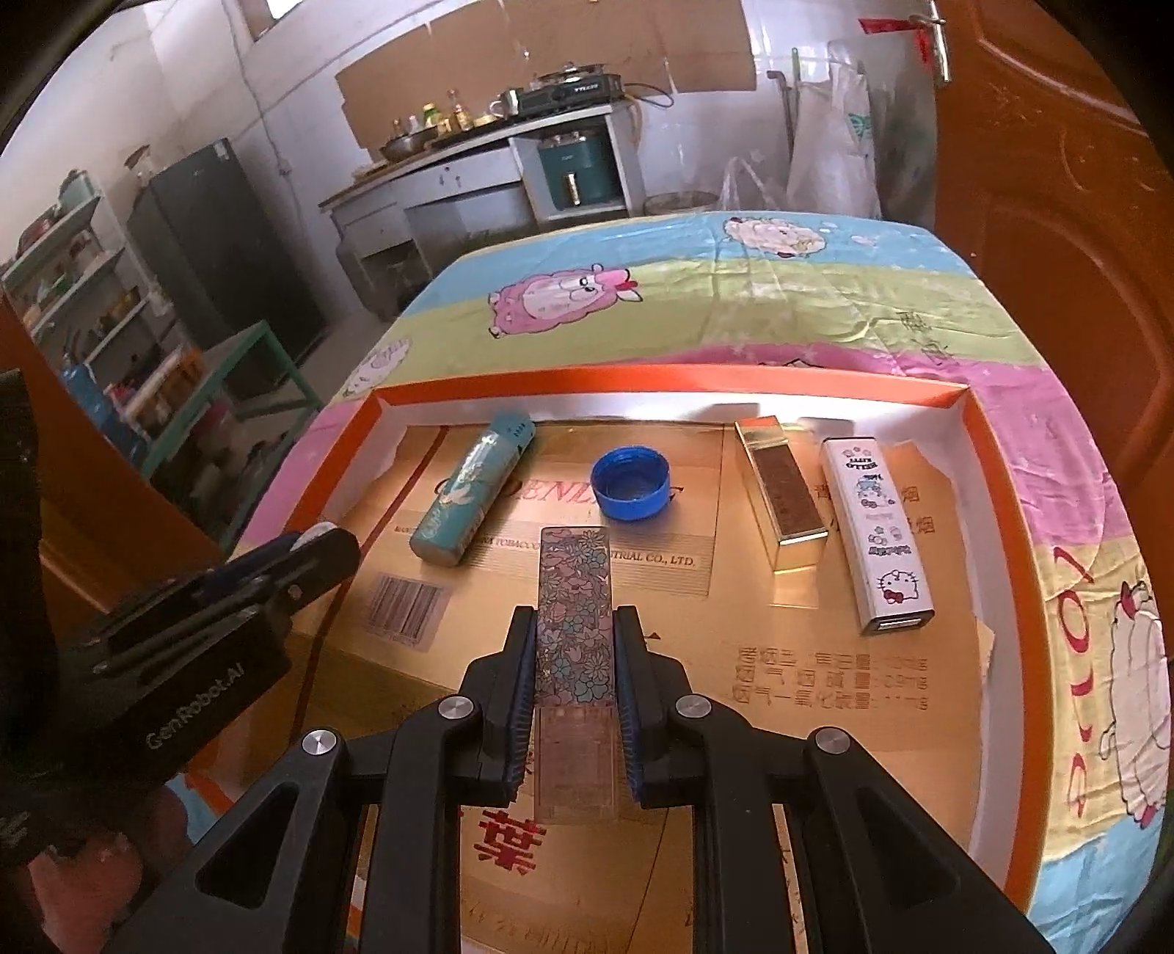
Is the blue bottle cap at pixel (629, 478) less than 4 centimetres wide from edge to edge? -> yes
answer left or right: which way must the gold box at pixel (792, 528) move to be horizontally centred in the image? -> left
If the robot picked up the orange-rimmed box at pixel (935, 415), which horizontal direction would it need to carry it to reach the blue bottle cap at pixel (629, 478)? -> left
